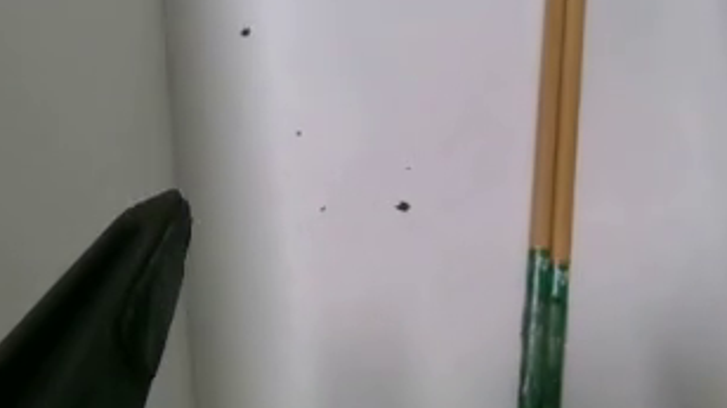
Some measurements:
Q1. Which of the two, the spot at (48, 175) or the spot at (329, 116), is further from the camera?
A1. The spot at (329, 116)

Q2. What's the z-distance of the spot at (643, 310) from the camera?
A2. Roughly 9.6 inches

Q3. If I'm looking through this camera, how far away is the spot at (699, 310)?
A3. Roughly 9.5 inches

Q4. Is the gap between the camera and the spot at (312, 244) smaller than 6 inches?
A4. Nope

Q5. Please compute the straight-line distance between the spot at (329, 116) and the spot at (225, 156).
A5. Roughly 1.5 inches

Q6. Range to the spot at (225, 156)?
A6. Roughly 10.5 inches

